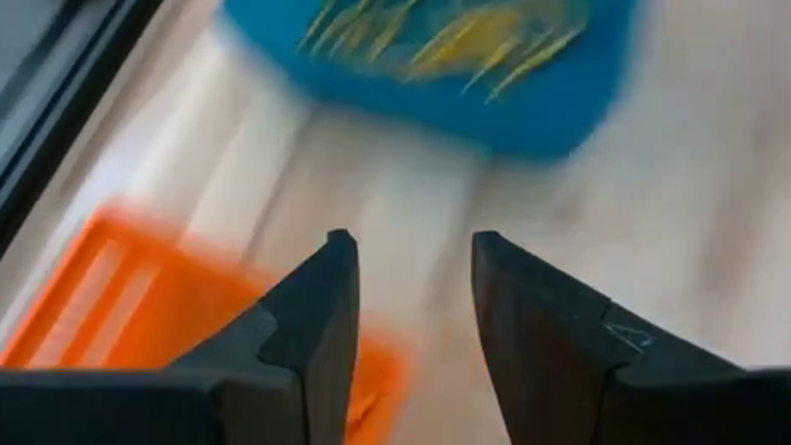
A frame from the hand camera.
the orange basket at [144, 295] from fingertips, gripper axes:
left: 12 centimeters, down: 10 centimeters, forward: 14 centimeters
